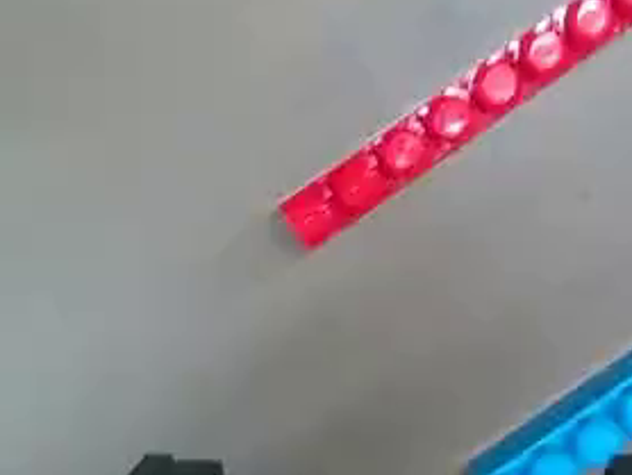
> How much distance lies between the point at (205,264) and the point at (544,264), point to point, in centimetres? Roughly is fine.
around 20 centimeters
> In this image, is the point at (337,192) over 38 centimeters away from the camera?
yes
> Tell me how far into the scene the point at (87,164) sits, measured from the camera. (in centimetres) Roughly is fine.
around 54 centimeters
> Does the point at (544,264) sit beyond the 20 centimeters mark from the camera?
yes
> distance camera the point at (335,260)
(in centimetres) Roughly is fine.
around 53 centimeters
